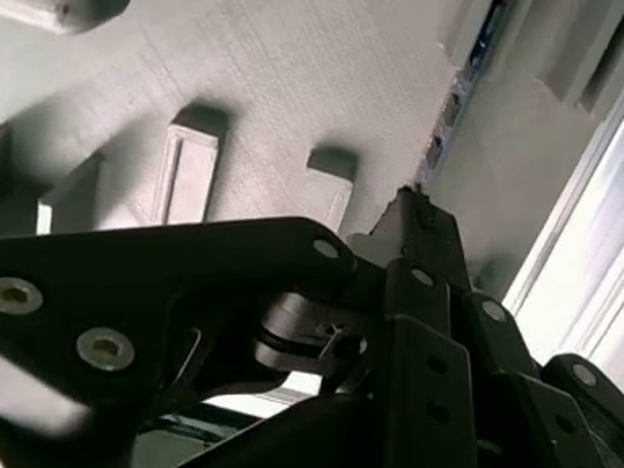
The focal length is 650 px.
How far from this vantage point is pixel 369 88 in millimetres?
220

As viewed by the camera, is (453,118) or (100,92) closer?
(453,118)

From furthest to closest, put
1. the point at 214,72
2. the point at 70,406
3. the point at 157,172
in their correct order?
the point at 157,172 → the point at 214,72 → the point at 70,406

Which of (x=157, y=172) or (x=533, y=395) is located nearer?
(x=533, y=395)

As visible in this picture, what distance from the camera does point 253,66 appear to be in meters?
0.22

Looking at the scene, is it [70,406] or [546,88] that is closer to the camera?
[70,406]

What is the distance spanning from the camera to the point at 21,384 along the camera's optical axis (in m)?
0.07

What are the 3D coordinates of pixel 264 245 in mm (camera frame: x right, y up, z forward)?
(-8, -2, 111)

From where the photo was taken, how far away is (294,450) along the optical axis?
0.08 metres

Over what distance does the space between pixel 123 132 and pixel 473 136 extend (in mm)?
123

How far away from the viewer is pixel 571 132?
21.8 cm

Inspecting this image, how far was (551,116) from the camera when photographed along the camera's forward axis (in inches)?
8.54

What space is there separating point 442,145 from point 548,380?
11.0 centimetres

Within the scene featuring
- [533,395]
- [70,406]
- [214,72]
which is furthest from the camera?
[214,72]

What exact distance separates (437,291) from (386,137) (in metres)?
0.11

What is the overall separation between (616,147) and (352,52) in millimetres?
99

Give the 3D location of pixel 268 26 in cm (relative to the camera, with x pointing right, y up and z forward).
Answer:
(-1.4, 6.6, 21.4)

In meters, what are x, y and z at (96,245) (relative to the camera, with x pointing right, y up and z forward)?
(-0.030, -0.002, 0.094)

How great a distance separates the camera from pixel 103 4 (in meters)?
0.08

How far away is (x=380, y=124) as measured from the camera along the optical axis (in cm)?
22.5

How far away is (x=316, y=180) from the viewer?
22.6 centimetres

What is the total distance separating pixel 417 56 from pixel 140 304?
6.06 inches

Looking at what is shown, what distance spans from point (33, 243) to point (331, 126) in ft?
0.49
